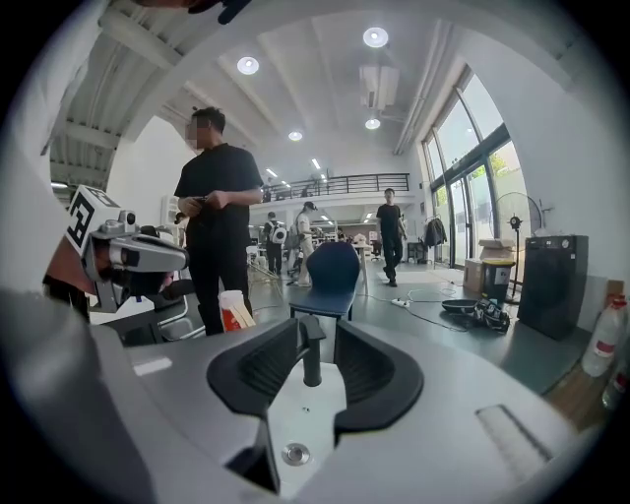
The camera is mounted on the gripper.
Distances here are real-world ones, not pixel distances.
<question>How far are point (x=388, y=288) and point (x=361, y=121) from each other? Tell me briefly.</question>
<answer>Just about 6.22 m.</answer>
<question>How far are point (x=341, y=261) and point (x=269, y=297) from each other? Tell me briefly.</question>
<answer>Just about 1.60 m.</answer>
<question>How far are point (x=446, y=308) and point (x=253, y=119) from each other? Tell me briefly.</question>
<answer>Just about 8.02 m.</answer>
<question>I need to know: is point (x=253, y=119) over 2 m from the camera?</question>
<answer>yes</answer>
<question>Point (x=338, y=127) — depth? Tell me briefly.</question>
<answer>5.27 m.</answer>
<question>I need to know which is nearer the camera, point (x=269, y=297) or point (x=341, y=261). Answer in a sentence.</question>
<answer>Point (x=341, y=261) is closer to the camera.</answer>
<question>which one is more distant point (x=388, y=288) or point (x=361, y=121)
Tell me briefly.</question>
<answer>Looks like point (x=361, y=121).</answer>
